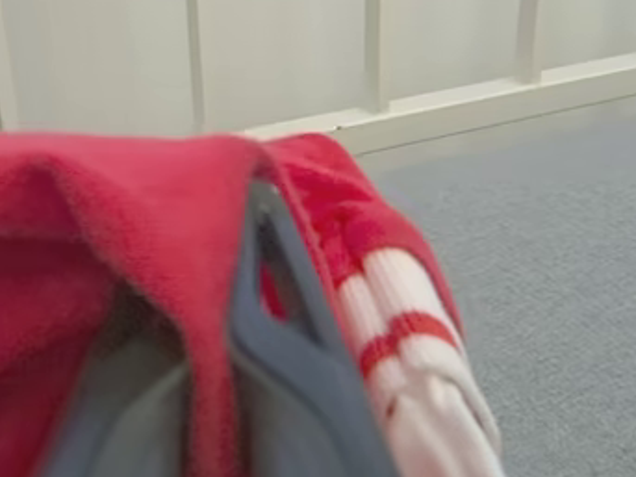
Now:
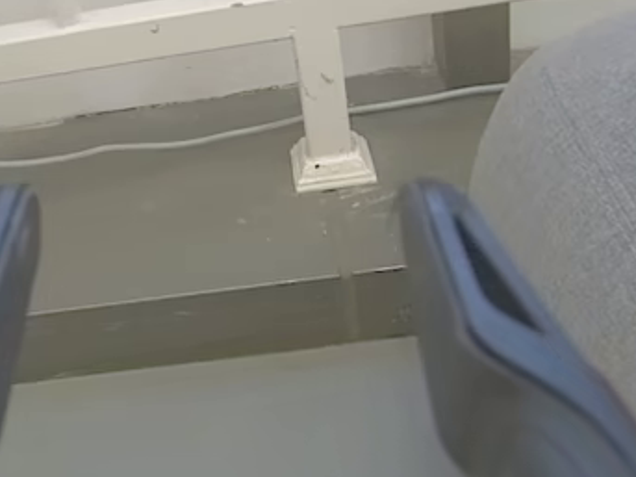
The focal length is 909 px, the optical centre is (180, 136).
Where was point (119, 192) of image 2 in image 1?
out of view
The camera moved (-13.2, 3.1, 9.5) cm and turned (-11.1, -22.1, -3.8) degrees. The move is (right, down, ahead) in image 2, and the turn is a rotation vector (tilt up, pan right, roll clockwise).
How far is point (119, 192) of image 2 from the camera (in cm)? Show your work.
Match in image 1: out of view, so can't triangulate
Depth ≈ 88.5 cm
